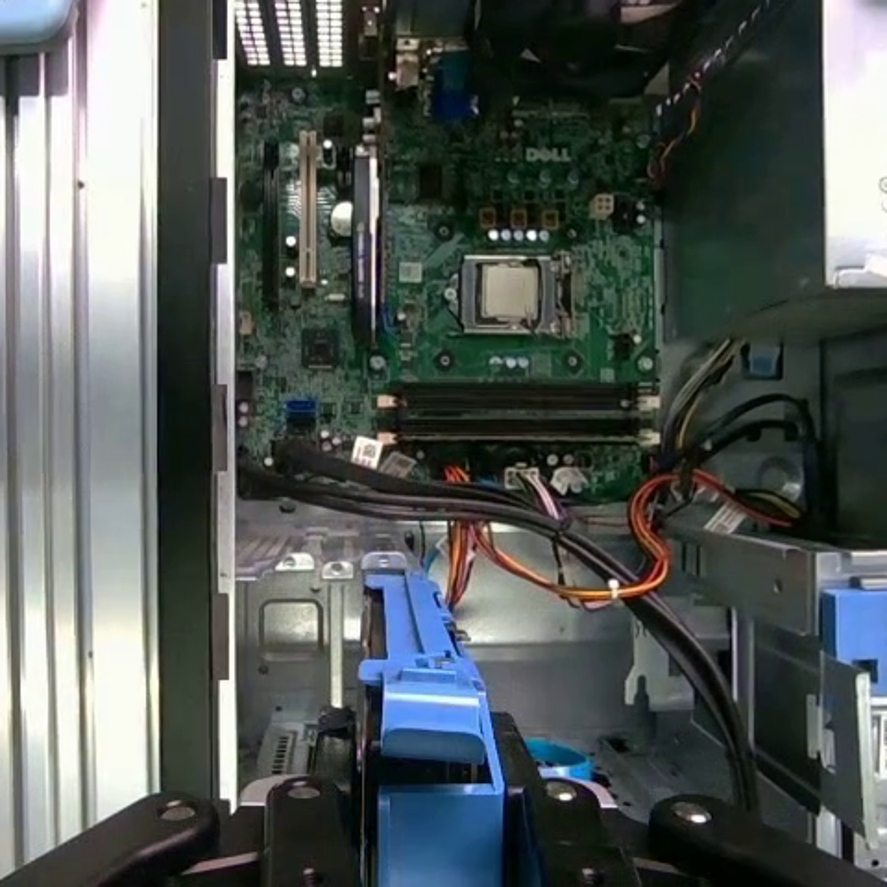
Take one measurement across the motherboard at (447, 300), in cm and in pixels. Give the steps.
Real size ≈ 22.0 cm
Edge pixels: (447, 60), (447, 464)
Size in the image = 464 − 60 = 404 px
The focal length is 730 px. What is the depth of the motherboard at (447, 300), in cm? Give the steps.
Distance from the camera = focal length × real size / size in the image = 730 × 22.0 / 404 = 39.8 cm
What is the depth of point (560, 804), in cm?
10.5
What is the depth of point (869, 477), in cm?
40.0
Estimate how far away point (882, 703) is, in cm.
27.9
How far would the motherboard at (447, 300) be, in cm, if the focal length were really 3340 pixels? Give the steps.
Distance from the camera = focal length × real size / size in the image = 3340 × 22.0 / 404 = 181.9 cm
